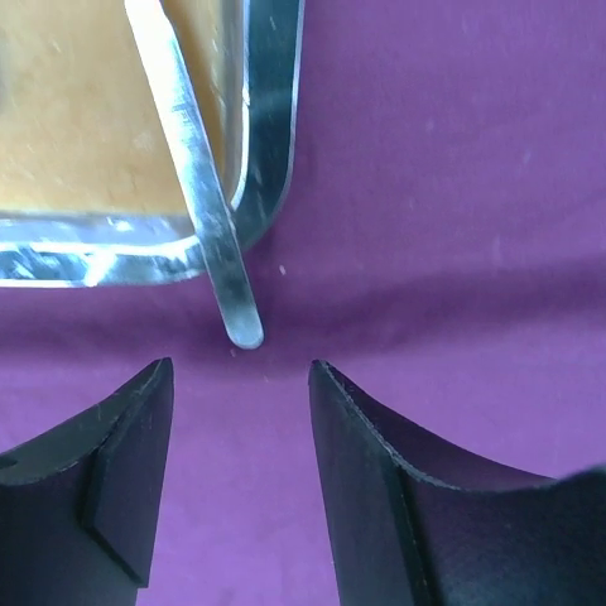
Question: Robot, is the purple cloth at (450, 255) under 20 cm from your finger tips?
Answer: yes

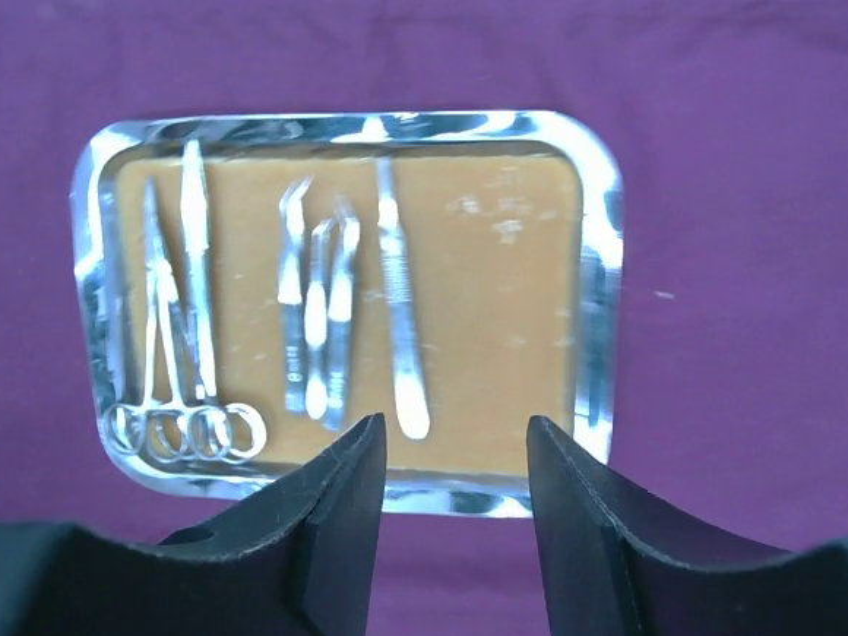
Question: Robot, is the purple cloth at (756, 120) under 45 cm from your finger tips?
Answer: yes

